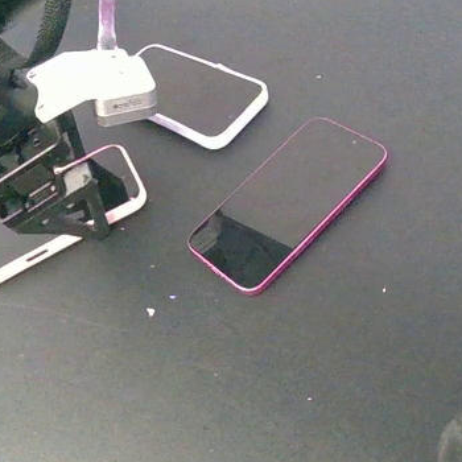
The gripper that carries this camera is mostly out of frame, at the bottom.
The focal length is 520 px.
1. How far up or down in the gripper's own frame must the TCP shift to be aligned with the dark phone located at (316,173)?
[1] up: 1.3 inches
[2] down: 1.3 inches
2
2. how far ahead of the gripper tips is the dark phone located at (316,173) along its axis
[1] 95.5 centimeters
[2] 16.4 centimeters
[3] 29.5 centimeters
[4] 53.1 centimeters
3
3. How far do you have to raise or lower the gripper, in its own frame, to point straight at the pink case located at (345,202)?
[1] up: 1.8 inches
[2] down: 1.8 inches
2
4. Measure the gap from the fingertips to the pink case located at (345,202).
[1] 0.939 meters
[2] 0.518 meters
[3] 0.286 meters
3
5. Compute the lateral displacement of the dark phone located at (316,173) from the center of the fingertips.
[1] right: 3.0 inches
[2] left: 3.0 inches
1
